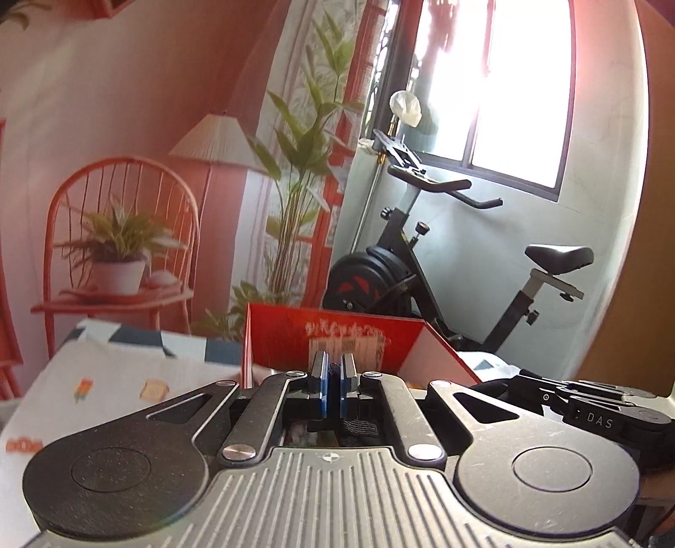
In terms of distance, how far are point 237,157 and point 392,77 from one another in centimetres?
134.2

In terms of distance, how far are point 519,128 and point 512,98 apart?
179 mm

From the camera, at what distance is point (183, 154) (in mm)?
654

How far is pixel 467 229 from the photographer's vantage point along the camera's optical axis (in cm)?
129.5

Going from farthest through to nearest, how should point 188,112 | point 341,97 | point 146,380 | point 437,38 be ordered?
point 437,38 > point 341,97 > point 188,112 > point 146,380

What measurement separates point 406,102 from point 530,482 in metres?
1.765

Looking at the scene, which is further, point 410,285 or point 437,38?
point 437,38

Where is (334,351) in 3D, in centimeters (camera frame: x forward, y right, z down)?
(51.7, 0.4, 11.1)

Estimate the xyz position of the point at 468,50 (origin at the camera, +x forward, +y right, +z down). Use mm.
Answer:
(1287, 771, -1319)

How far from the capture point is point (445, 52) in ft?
4.593

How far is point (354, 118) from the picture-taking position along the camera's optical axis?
0.956 metres

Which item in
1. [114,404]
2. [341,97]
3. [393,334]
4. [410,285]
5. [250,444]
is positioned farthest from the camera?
[410,285]

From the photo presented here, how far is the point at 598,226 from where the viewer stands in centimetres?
86.4

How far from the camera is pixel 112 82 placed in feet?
1.485

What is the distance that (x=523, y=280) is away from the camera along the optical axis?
1.101 meters

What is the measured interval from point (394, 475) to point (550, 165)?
5.106ft

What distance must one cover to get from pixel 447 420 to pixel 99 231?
2.557 feet

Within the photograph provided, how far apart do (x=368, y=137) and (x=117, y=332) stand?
148.8cm

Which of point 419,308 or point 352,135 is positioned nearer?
point 352,135

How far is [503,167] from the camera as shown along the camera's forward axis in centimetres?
128.8

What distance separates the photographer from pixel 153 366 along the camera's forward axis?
0.449 m

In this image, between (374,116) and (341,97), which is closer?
(341,97)

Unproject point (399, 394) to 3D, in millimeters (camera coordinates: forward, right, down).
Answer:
(90, 20, 33)
